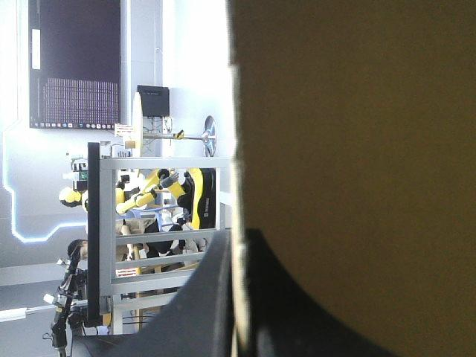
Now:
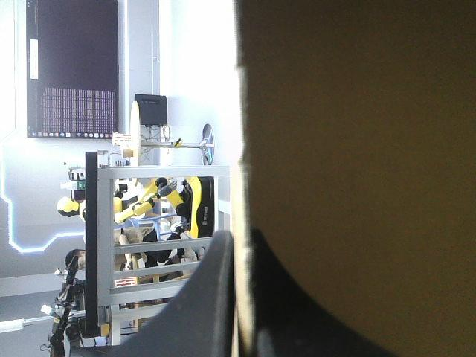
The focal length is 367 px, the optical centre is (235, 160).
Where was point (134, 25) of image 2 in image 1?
[136, 15]
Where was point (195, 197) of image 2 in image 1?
[197, 189]
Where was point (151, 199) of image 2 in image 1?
[153, 190]
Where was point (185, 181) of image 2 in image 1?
[187, 172]
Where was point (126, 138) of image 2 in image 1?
[129, 129]
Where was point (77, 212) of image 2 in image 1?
[79, 202]
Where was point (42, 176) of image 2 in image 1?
[44, 167]
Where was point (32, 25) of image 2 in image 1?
[34, 15]
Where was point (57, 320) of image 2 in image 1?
[59, 310]
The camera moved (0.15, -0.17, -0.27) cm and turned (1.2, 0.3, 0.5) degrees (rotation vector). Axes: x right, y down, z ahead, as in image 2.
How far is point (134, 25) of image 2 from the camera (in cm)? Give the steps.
Same point in image 1: (136, 15)
Lens distortion: small
With the camera's turn undone = (136, 15) rotated by (-1.2, -0.3, -0.5) degrees = (134, 24)
Shift in y = 24 - 25 = -1 px, too small to triangulate
Depth ~ 530.2 cm
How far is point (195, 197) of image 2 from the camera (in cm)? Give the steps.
Same point in image 1: (197, 189)
Lens distortion: small
With the camera's turn undone = (197, 189) rotated by (-1.2, -0.3, -0.5) degrees = (195, 197)
Shift in x = 195 - 195 = 0 px, too small to triangulate
Depth ~ 338.7 cm
